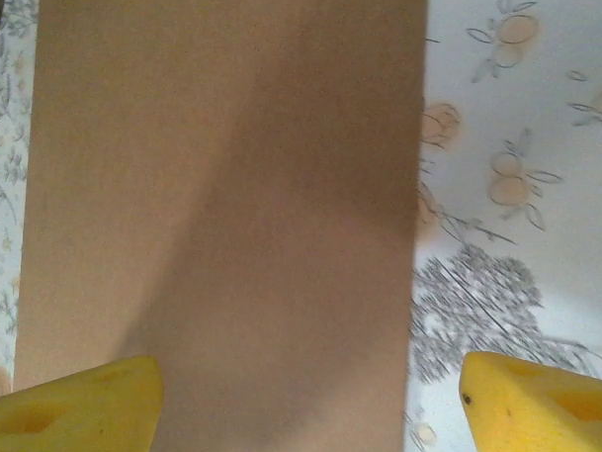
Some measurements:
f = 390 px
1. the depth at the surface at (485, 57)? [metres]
0.147 metres
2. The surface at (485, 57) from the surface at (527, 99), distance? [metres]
0.023 metres
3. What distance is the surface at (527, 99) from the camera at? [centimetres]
14.1 centimetres
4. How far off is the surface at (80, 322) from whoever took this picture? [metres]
0.266 metres
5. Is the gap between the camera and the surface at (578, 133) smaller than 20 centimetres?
Yes
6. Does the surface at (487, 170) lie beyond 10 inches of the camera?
No
